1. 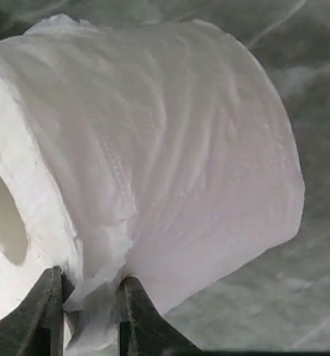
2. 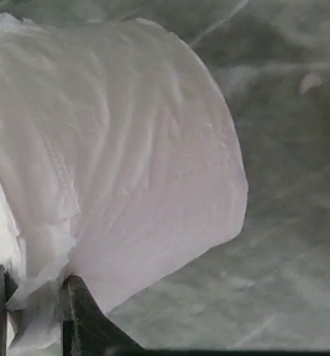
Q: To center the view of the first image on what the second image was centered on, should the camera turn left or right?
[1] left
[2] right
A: [2] right
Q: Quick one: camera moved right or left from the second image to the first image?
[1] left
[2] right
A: [1] left
